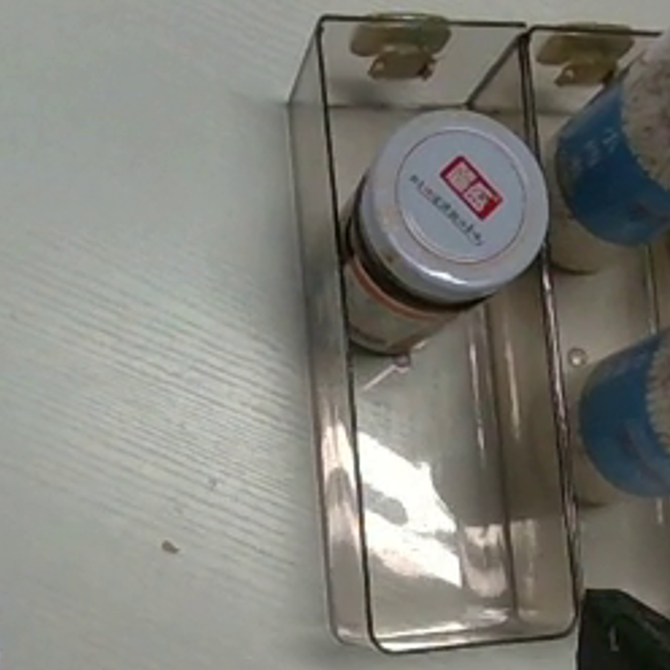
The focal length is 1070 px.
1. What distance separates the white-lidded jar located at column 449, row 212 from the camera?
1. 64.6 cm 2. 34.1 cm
2
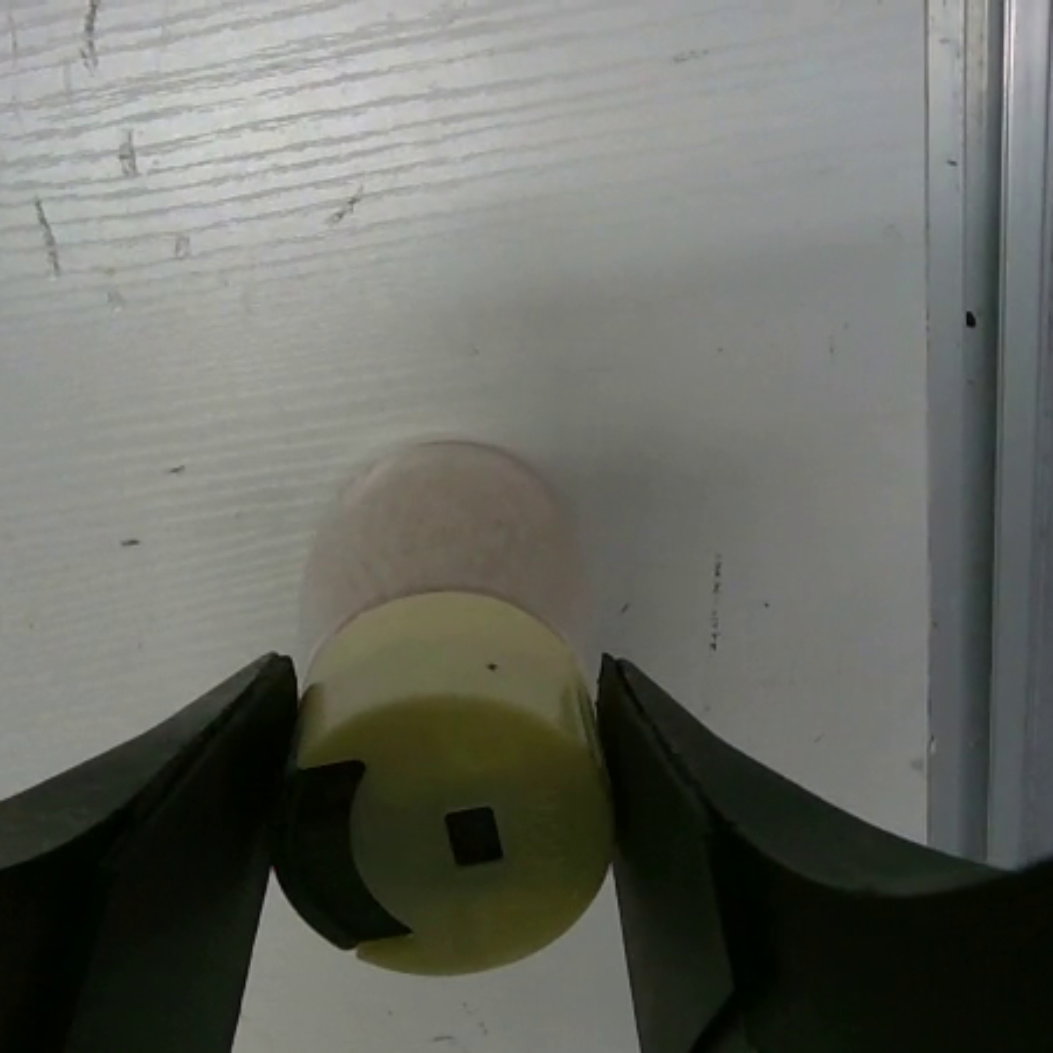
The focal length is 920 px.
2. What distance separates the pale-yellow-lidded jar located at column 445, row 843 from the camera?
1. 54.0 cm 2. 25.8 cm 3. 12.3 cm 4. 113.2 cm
3
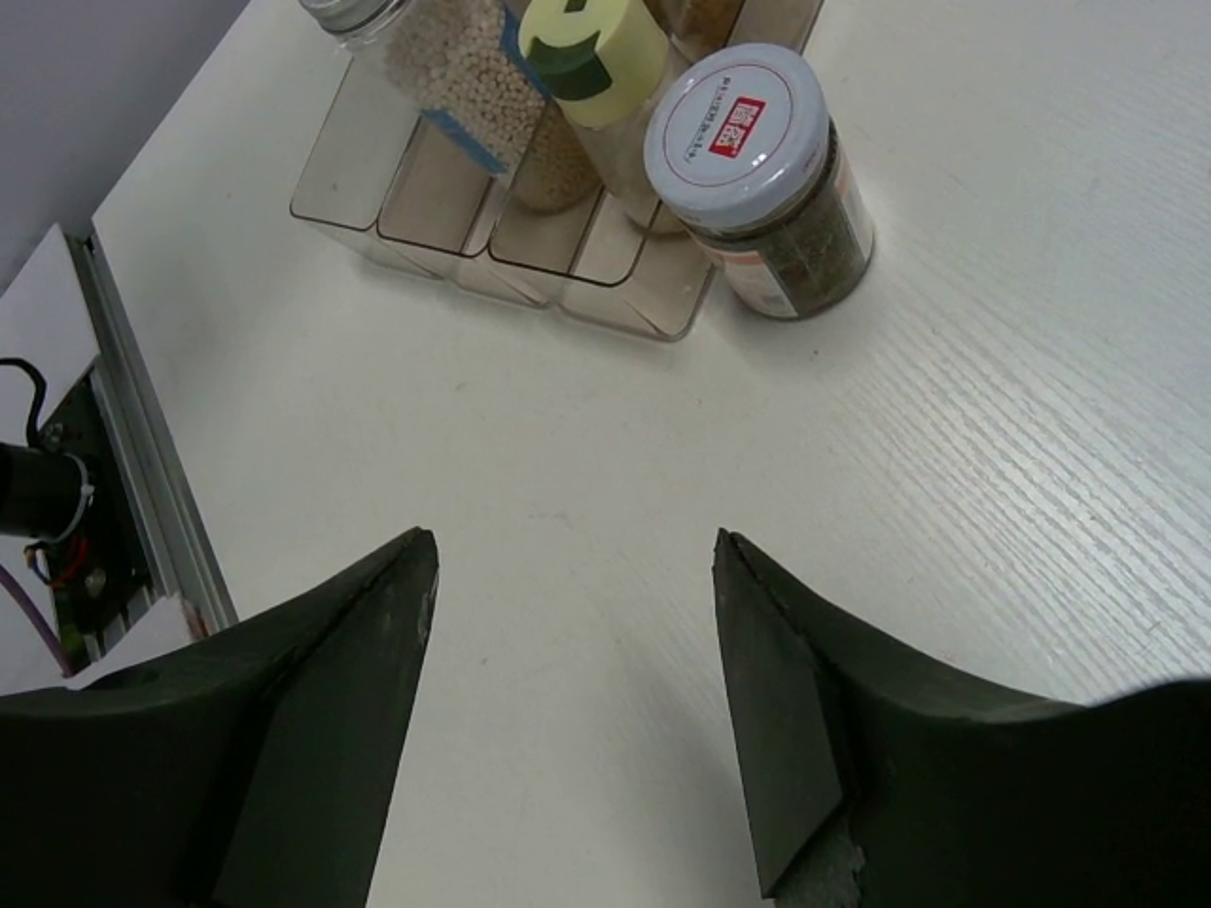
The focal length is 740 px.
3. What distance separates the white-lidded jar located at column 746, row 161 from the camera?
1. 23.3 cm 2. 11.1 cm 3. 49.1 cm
1
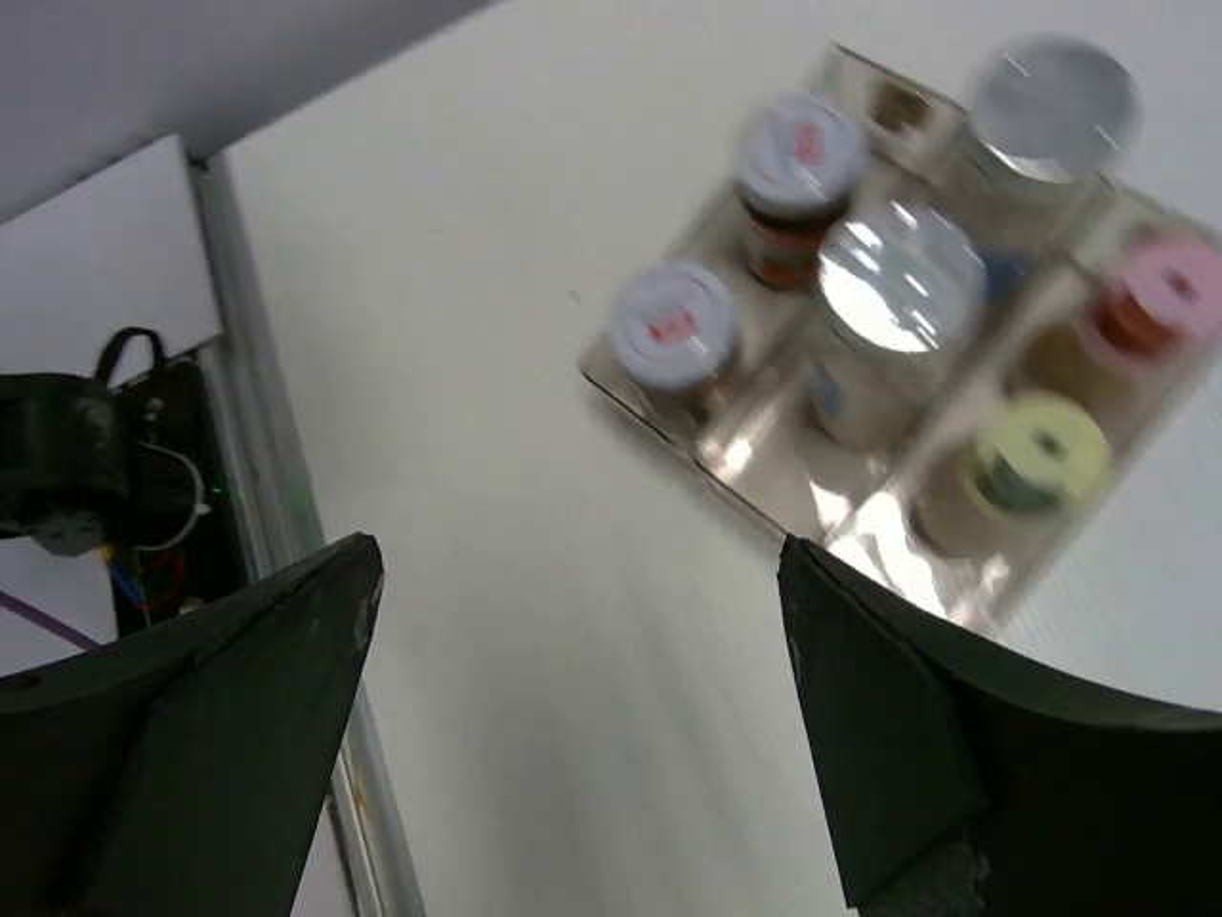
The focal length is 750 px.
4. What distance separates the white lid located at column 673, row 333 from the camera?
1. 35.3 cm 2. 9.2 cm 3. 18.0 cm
1
